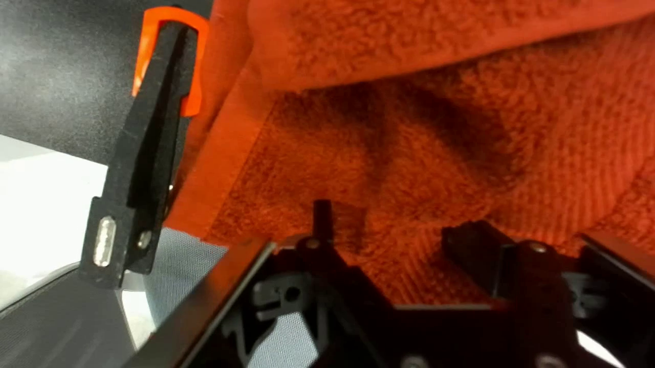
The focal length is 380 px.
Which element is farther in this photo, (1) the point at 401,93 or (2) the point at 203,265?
(2) the point at 203,265

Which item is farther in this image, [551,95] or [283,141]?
[283,141]

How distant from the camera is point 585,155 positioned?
5.35 inches

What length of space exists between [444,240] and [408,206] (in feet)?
0.074

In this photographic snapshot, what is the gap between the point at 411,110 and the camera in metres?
0.142

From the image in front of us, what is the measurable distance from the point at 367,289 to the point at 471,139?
7.6 cm

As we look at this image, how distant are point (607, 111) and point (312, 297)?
0.121m

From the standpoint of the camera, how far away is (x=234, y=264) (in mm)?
110

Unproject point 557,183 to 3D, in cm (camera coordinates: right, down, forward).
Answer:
(8.5, 0.0, 13.9)

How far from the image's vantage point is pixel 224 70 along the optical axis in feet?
0.500

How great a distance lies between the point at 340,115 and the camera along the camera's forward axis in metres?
0.152

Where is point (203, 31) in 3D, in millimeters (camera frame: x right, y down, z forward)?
(-48, -60, 146)

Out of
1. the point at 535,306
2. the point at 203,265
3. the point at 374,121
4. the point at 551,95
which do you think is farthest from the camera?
the point at 203,265

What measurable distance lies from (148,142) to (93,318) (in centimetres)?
32.4

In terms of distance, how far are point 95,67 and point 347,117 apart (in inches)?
4.65

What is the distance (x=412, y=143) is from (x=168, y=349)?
104 millimetres

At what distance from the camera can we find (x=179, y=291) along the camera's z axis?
1.502ft

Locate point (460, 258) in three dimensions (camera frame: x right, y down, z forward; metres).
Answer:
(0.053, 0.029, 0.148)

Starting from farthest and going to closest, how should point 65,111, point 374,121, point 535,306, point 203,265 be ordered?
point 203,265, point 65,111, point 374,121, point 535,306

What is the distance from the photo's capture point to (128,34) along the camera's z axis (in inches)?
6.54

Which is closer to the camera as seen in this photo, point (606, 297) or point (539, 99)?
point (606, 297)

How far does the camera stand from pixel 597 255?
115mm

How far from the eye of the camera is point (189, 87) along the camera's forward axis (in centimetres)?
14.7
